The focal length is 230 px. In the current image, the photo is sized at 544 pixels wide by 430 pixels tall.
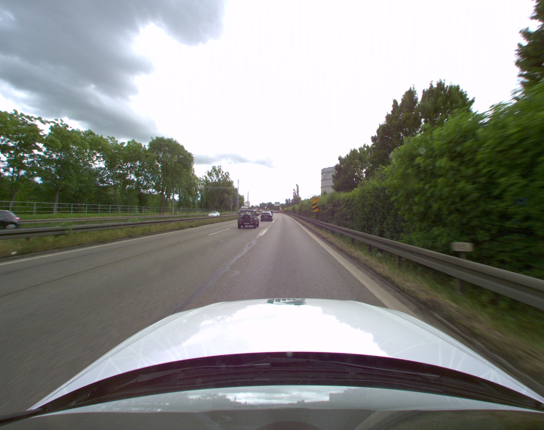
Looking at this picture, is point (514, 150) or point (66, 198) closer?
point (514, 150)

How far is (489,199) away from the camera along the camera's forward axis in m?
3.71

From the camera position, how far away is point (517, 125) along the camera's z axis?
296cm

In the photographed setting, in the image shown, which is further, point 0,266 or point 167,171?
point 167,171

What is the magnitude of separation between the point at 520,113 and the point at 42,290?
8742 millimetres

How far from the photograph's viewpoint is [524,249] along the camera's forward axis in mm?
3165

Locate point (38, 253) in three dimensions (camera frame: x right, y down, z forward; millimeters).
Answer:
(-8348, 1341, 8883)

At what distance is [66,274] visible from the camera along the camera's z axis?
615 cm

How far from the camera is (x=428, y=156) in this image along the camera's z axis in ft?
16.4

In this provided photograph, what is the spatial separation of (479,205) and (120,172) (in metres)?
51.0

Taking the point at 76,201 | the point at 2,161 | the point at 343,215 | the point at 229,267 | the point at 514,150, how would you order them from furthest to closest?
the point at 76,201, the point at 2,161, the point at 343,215, the point at 229,267, the point at 514,150

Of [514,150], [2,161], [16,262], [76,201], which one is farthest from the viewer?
[76,201]

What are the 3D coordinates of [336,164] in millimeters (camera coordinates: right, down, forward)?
(8657, -6684, 30652)

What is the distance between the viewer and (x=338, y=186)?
29030 mm

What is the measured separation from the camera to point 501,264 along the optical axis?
3609 millimetres

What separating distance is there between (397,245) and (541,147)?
3.05 m

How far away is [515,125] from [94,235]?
1465 cm

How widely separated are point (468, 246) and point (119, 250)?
11360 mm

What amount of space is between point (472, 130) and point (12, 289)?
9.30 m

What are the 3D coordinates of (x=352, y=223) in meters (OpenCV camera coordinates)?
(4.08, 0.43, 11.67)

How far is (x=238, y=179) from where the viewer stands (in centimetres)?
5000

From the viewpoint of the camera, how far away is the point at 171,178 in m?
48.7

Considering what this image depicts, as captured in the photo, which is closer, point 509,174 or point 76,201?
point 509,174
